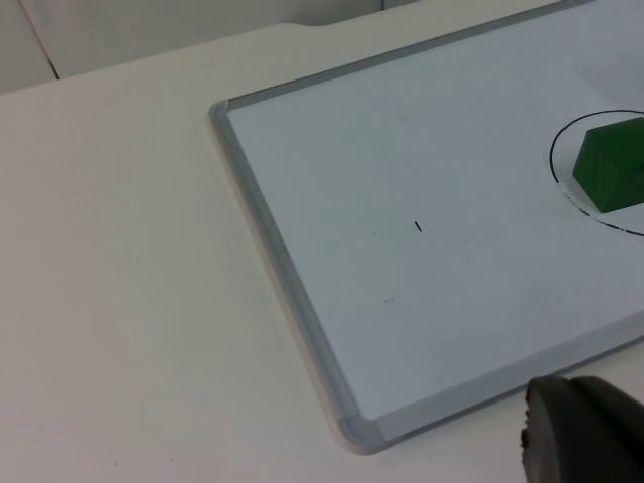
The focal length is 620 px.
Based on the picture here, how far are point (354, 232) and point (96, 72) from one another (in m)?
0.380

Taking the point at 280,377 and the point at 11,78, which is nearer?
the point at 280,377

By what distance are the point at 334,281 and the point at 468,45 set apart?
1.112 feet

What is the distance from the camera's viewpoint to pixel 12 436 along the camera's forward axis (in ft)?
1.353

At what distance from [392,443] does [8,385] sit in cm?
27.0

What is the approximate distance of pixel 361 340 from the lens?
1.434ft

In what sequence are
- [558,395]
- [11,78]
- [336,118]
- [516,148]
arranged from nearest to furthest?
[558,395] < [516,148] < [336,118] < [11,78]

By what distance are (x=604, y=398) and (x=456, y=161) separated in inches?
17.99

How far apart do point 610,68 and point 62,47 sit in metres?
0.561

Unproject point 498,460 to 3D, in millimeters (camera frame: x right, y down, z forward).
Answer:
(105, 127, 378)

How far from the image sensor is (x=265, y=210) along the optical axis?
0.528 metres

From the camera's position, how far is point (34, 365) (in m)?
0.447

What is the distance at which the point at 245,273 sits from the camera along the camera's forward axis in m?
0.487

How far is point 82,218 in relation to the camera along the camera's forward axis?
54.0 cm

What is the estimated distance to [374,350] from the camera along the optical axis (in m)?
0.431

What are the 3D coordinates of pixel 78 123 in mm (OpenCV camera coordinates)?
(-250, -131, 630)

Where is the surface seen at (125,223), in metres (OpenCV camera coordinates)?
(-0.172, -0.024, 0.532)

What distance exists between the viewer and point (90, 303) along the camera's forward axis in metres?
0.479

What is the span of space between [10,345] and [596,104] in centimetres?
54.1

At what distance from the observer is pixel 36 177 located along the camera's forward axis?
58.0 cm

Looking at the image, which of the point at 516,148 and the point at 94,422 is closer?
the point at 94,422

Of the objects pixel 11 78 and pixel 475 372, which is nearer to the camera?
pixel 475 372

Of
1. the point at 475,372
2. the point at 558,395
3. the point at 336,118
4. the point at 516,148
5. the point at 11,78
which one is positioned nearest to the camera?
the point at 558,395
